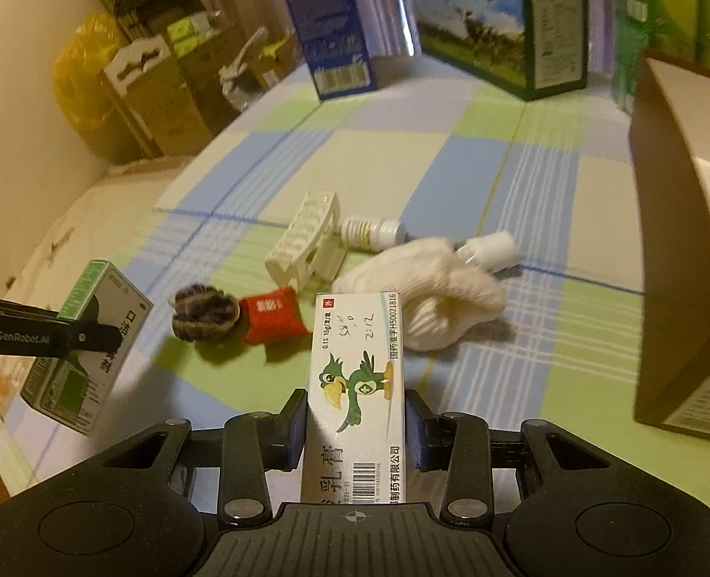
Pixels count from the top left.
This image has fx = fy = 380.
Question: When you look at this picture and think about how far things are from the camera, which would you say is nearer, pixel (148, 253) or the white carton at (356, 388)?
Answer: the white carton at (356, 388)

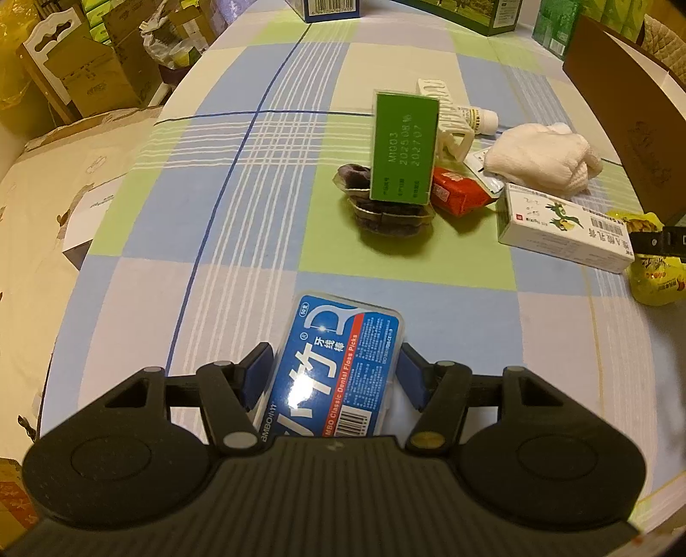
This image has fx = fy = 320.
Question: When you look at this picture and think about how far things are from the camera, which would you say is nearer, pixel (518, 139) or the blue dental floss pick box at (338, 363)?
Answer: the blue dental floss pick box at (338, 363)

